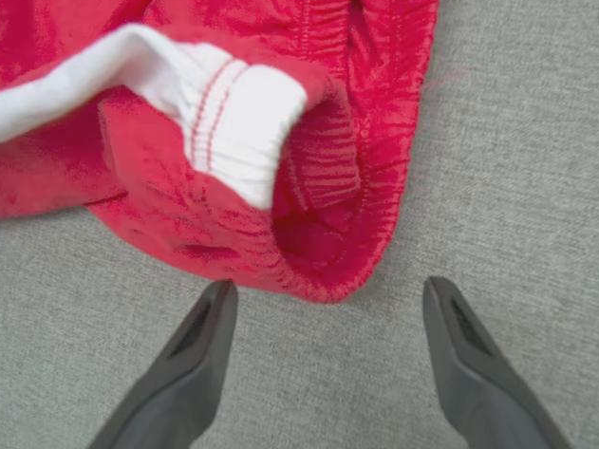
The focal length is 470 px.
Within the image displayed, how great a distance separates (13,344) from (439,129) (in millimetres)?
175

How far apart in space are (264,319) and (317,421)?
35 mm

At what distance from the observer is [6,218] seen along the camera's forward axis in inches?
7.70

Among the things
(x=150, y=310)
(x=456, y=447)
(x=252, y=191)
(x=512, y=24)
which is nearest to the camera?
(x=252, y=191)

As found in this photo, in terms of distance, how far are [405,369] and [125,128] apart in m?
0.095

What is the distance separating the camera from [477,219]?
13.0 cm

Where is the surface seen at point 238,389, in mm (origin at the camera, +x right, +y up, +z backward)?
(-19, -52, -145)

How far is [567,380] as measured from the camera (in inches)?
4.46

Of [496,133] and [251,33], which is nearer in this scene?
[496,133]

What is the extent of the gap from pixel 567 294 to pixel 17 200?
0.592ft

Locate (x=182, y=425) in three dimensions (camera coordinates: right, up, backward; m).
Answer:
(-0.019, -0.033, -0.076)

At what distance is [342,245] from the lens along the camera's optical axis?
0.135 m

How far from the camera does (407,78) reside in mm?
139

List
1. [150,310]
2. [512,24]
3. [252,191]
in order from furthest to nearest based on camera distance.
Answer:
[150,310] > [512,24] > [252,191]

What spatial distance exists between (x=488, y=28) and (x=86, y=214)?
15.4 centimetres

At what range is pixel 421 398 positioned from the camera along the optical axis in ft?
0.410

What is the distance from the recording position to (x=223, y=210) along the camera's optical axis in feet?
0.295

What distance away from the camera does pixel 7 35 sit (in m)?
0.173

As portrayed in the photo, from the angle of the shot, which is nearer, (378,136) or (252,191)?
(252,191)

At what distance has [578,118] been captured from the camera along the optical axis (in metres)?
0.128

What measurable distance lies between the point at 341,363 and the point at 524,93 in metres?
0.095

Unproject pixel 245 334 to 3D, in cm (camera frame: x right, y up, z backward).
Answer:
(-1.7, -3.5, -14.8)
